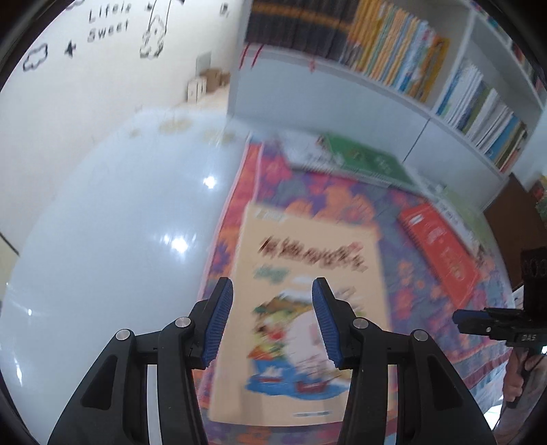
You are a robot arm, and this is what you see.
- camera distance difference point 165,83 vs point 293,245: 135.2 cm.
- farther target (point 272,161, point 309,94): Point 309,94.
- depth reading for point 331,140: 44.3 cm.
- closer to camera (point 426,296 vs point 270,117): Point 426,296.
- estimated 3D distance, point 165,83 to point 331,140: 209.7 cm.
